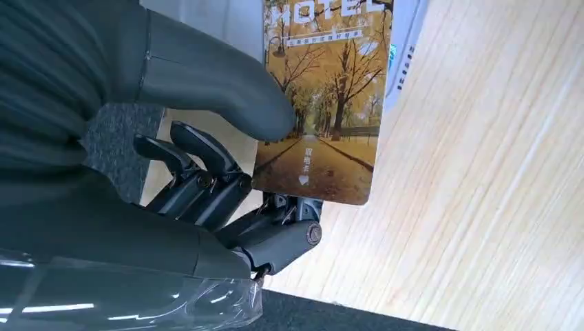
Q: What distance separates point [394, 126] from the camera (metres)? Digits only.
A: 0.187
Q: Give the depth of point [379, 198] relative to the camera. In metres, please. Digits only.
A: 0.199
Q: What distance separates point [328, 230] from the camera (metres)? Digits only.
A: 0.200
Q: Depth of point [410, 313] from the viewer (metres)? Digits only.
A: 0.226
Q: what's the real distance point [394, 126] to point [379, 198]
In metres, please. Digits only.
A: 0.048
